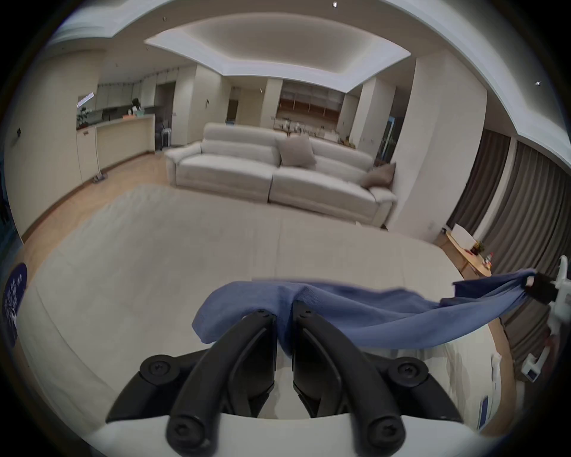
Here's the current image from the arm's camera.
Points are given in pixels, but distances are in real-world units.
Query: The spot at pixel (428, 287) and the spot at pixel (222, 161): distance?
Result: 206.9 cm
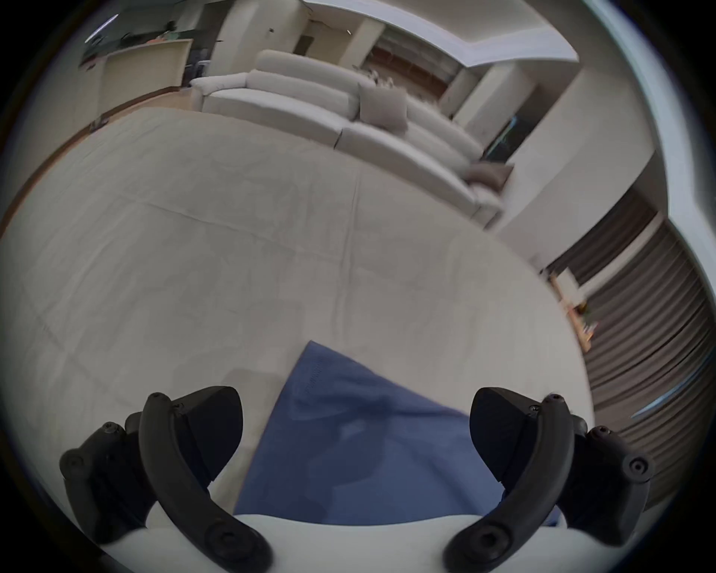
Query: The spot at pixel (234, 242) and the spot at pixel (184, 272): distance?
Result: 6.2 cm
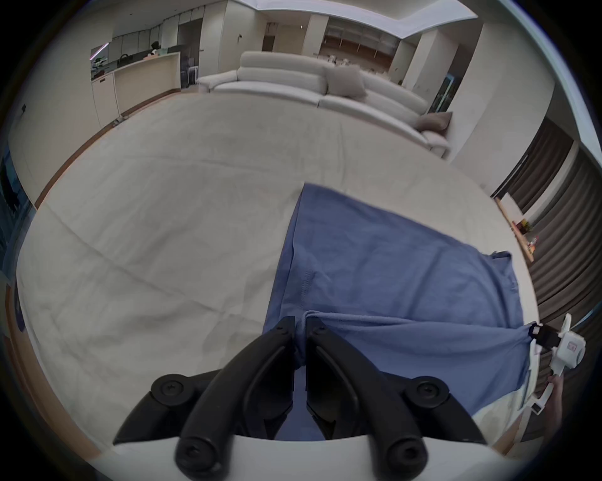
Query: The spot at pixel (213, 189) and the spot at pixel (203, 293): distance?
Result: 14.8 cm
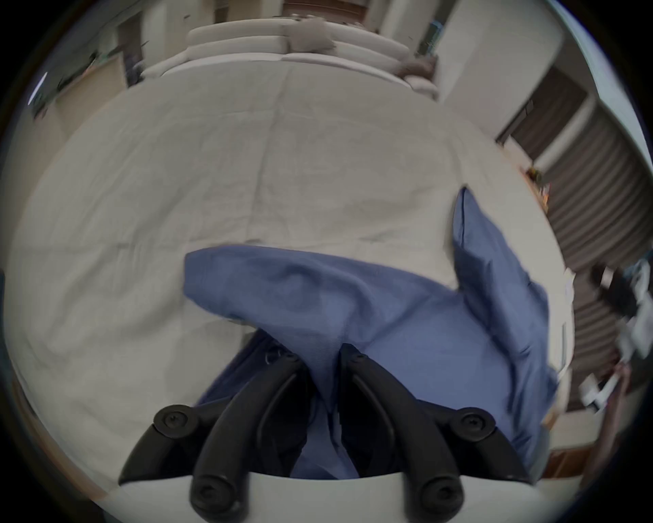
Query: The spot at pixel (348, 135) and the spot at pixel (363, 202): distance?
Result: 11.9 cm
